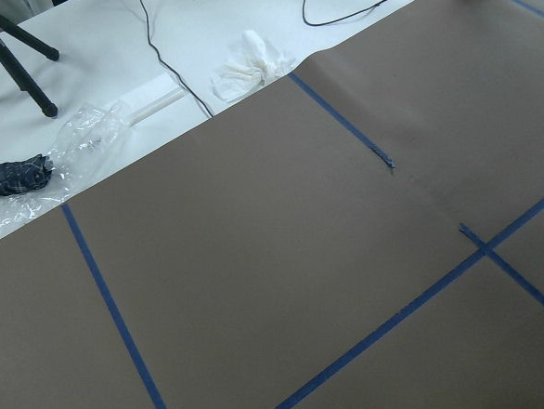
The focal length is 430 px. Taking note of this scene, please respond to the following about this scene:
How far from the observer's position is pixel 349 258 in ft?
1.72

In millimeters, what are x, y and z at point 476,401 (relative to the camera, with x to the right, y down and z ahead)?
(204, 196, 431)

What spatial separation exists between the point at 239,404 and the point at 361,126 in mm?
403

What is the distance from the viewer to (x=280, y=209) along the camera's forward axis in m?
0.57

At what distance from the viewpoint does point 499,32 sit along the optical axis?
0.70 m

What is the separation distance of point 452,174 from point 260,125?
0.28 m

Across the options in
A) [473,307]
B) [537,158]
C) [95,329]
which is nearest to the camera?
[473,307]

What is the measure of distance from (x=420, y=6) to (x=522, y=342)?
579 mm

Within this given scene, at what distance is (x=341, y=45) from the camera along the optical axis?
72.6 cm

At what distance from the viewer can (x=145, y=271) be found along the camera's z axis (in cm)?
54.4

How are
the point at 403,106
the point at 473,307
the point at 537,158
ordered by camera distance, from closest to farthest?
the point at 473,307 < the point at 537,158 < the point at 403,106

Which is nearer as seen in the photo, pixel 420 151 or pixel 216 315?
pixel 216 315

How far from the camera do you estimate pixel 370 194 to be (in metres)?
0.57

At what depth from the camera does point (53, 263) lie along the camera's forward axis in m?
0.56

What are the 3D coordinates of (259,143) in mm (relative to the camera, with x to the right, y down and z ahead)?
(-18, -89, 633)

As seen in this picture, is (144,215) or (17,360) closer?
(17,360)

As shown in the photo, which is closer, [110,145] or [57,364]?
[57,364]

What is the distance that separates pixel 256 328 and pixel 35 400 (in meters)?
0.26

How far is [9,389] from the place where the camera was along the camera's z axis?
0.48m

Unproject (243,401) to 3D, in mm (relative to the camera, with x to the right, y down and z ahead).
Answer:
(-30, 206, 453)

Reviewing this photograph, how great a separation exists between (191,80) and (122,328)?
540mm

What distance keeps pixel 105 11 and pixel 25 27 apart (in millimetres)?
201

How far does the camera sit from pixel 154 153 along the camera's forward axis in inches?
25.37
